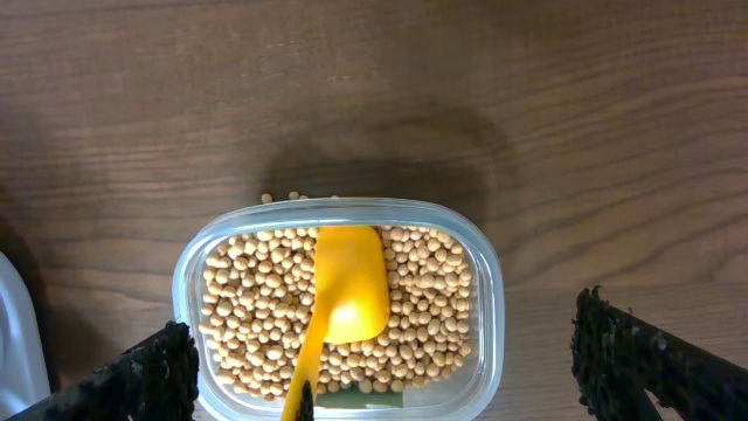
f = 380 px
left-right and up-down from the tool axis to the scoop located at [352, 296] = 9 mm to the left and 41 mm down
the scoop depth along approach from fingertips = 74 mm
